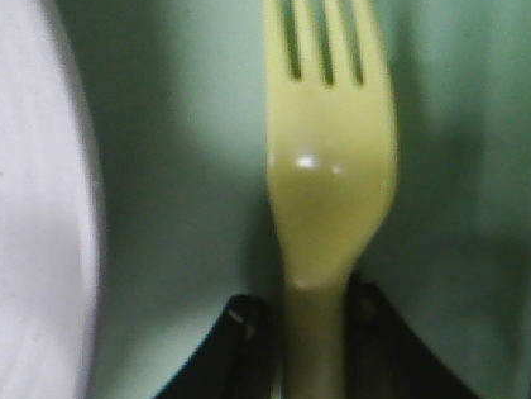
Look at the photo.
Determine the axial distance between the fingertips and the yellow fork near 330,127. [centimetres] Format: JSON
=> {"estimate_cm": 0.7}
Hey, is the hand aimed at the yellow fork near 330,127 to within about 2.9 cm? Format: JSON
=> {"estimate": false}
